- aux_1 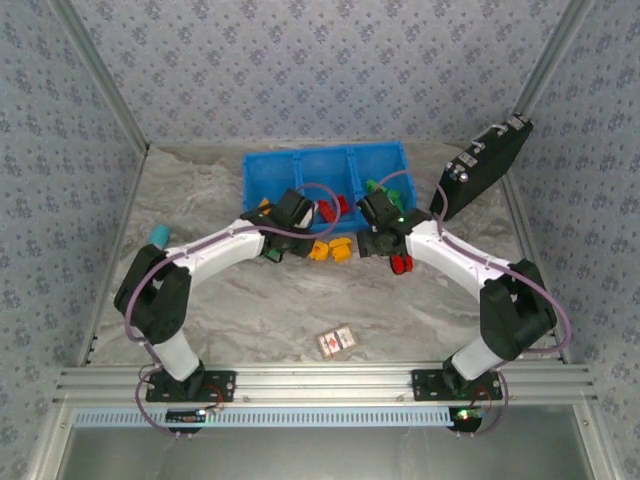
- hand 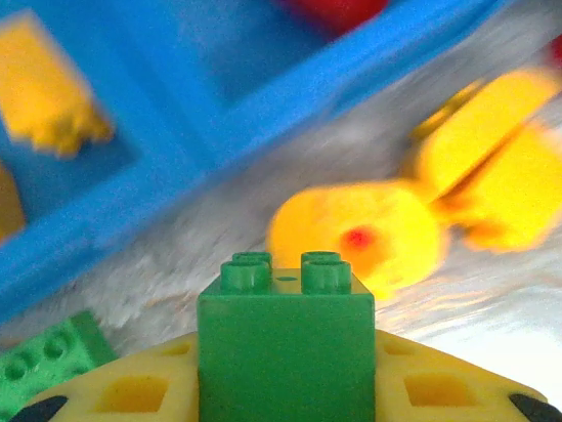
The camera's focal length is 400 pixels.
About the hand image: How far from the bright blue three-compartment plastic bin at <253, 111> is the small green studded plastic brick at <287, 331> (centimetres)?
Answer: 7.0 cm
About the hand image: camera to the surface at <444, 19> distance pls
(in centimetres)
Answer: 12.3 cm
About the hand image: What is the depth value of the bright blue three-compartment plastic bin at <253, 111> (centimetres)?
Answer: 11.8 cm
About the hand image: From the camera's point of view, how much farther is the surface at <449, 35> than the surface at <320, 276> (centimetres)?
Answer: 7.0 cm
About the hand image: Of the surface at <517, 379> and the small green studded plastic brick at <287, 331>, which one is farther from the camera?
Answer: the surface at <517, 379>
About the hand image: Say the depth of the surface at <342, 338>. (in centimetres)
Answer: 6.9 cm
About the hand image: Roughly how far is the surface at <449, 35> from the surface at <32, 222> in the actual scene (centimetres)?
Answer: 18.1 cm
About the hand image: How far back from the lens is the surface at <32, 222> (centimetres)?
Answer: 16.8 cm
